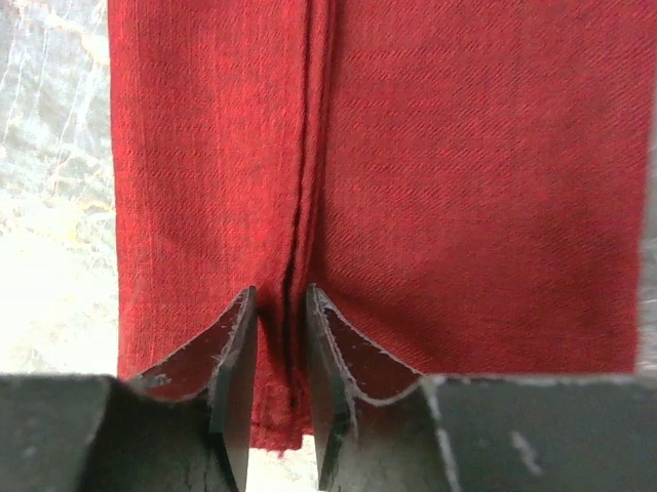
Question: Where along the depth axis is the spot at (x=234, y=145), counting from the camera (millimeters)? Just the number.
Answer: 150

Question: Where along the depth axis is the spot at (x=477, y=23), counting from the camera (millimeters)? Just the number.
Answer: 133

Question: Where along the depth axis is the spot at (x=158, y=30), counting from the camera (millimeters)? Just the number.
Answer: 146

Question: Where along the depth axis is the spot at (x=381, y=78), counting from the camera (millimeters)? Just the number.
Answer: 140

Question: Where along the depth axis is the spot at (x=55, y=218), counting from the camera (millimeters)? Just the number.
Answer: 179

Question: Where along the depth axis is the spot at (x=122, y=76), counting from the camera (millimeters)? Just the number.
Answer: 150

